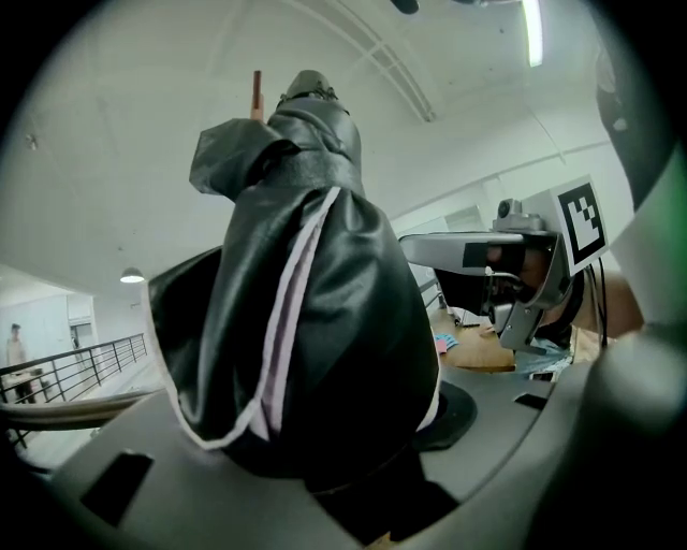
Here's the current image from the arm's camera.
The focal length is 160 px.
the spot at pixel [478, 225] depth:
324 cm.
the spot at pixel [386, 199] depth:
267 cm.
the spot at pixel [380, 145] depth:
245 cm.
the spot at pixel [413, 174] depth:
228 cm.
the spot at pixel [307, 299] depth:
6 cm.
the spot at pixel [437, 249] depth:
13 cm.
